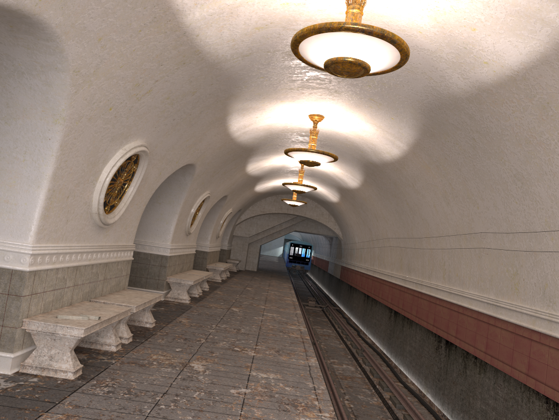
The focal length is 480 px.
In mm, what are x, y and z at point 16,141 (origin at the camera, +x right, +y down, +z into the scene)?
(-2479, -640, 4557)

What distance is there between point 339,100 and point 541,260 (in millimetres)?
3815

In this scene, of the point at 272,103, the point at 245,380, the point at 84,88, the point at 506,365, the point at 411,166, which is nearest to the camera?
the point at 84,88

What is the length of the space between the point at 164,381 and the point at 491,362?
15.2 ft

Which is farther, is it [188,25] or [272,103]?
[272,103]

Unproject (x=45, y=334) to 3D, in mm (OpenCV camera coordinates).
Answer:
(-2270, 1202, 4686)

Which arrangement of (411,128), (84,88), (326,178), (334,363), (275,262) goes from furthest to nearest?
1. (275,262)
2. (326,178)
3. (334,363)
4. (411,128)
5. (84,88)

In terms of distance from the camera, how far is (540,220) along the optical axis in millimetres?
5696

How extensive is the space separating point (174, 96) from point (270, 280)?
1531 centimetres

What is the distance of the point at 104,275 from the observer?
6.76 m

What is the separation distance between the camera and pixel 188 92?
6165mm

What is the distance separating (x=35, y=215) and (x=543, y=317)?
568 centimetres

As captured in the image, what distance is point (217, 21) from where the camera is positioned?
4.81 metres

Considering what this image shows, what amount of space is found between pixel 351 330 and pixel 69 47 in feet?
48.5

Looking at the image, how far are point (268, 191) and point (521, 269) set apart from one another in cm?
1500

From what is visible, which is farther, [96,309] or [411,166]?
[411,166]

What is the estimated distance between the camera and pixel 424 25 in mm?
4843

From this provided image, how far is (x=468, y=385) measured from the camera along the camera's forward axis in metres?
7.79

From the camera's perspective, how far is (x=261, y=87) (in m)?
7.19

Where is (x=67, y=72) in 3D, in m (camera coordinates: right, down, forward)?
(-1.75, -1.14, 4.00)

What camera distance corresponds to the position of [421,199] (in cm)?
965

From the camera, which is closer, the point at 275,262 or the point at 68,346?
the point at 68,346

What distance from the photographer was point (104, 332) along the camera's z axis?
594 cm
